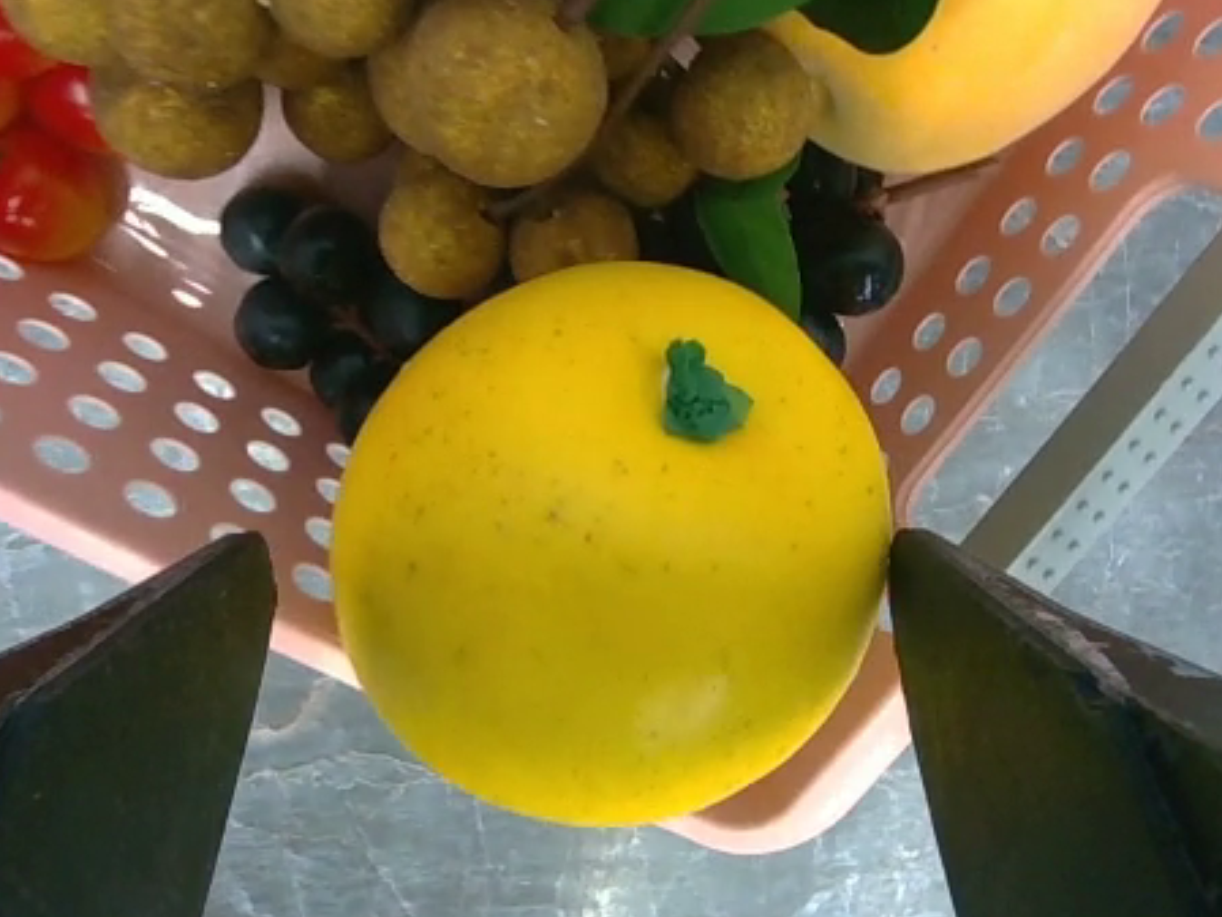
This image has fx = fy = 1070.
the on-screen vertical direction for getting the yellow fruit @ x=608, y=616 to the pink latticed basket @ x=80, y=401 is up
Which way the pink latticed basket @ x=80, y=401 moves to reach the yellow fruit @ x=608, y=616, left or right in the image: right.
